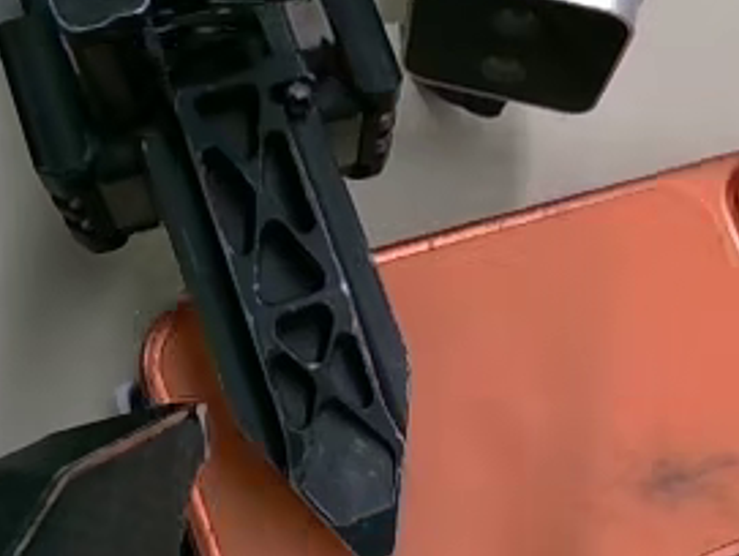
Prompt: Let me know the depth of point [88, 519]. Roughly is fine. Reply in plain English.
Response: Its depth is about 0.08 metres.

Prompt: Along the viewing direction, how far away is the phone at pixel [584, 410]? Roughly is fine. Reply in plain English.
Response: Somewhere near 0.19 metres.

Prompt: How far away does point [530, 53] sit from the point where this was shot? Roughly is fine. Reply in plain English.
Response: 0.20 metres or so.

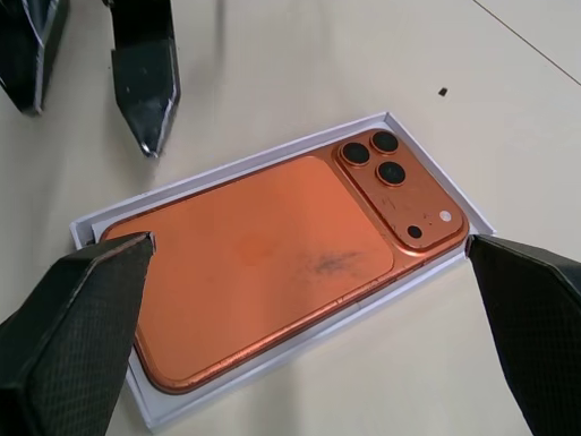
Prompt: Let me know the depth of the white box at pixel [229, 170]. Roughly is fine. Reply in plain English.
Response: Its depth is about 0.23 metres.

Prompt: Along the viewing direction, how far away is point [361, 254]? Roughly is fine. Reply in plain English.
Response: Somewhere near 0.20 metres.

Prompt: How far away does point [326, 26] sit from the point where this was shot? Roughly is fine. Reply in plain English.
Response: 0.32 metres or so.

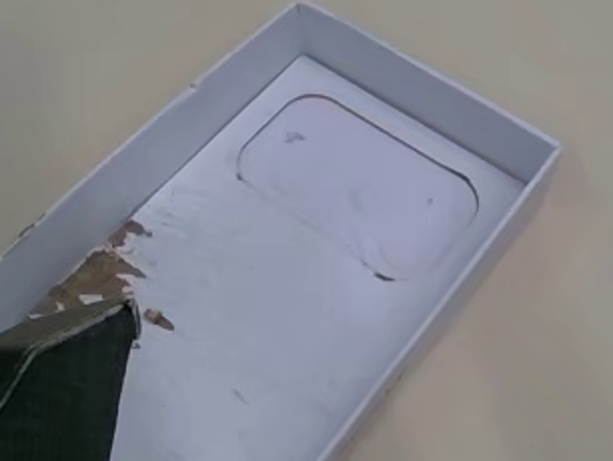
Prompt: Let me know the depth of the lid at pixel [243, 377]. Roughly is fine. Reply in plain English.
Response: Its depth is about 0.22 metres.

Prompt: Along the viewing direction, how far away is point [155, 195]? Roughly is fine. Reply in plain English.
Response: Somewhere near 0.25 metres.

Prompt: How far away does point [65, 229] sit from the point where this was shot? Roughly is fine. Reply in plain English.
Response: 0.22 metres or so.

